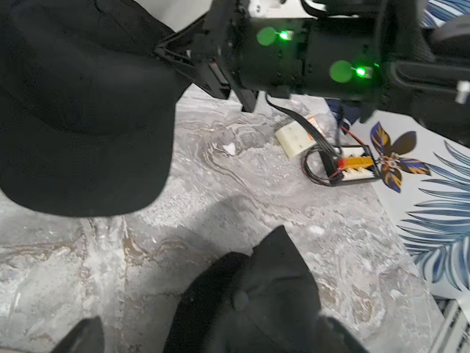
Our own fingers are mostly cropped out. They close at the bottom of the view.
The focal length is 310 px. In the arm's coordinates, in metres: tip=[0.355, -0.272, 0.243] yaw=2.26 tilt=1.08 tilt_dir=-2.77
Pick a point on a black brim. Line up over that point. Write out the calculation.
Black brim: pixel (63, 173)
Spot straight below the gripper: (73, 348)
Gap right in the image ≈ -0.041 m
Gap up in the image ≈ 0.140 m
Image right, in the arm's axes = (cos(yaw), sin(yaw)) = (cos(2.26), sin(2.26)) = (-0.636, 0.772)
Image up, in the arm's axes = (-sin(yaw), cos(yaw)) = (-0.772, -0.636)
Move = gap right * image right + gap up * image up = -0.041 * (-0.636, 0.772) + 0.140 * (-0.772, -0.636) = (-0.082, -0.121) m
Goal = tip + move = (0.355, -0.272) + (-0.082, -0.121) = (0.273, -0.393) m
Length of the move = sqrt((-0.082)^2 + (-0.121)^2) = 0.146 m
Lined up before moving (within 0.02 m)? 0.146 >= 0.02, so no
